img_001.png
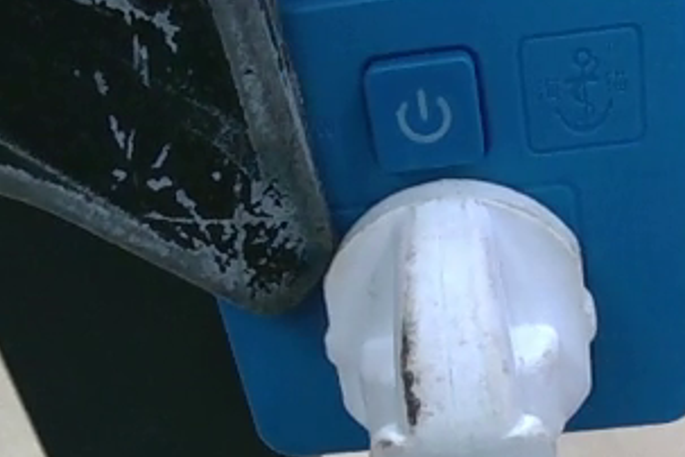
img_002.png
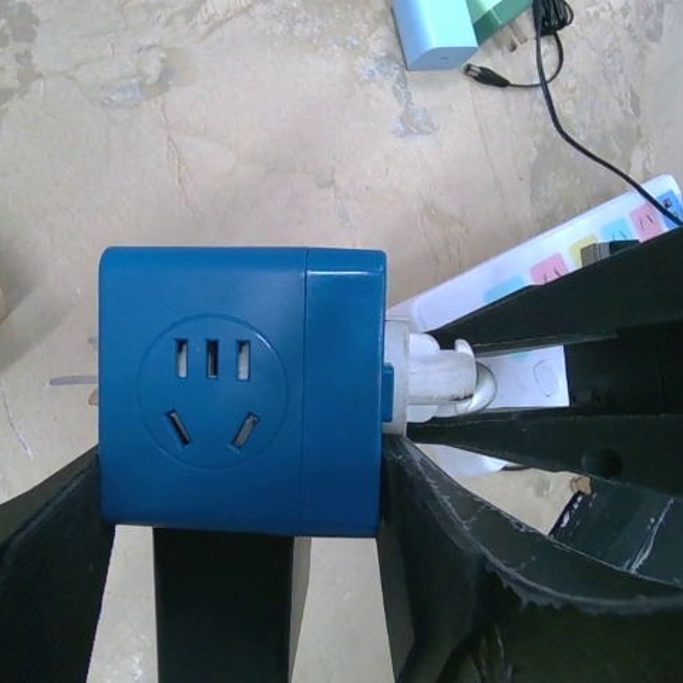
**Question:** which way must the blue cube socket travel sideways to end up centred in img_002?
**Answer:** right

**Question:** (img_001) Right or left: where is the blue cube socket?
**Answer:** right

